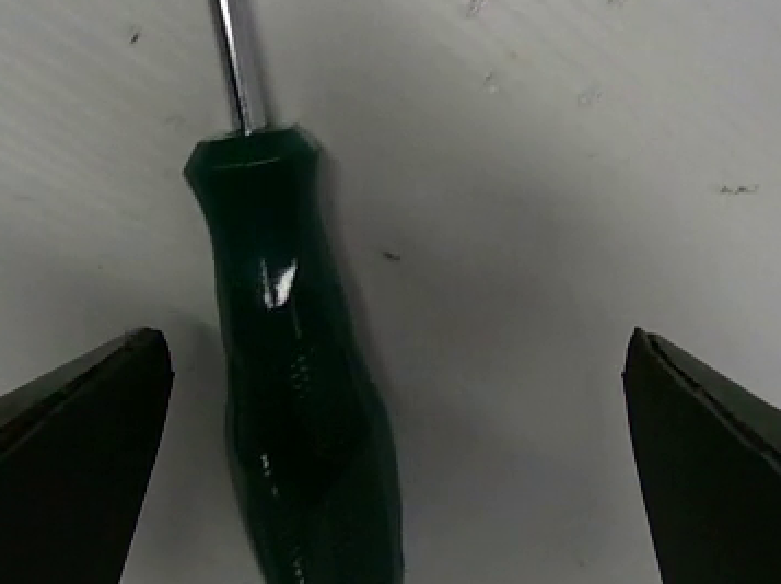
left or right the green-handled screwdriver seen at column 289, row 396: left
the green-handled screwdriver seen at column 289, row 396 camera range: 5.9in
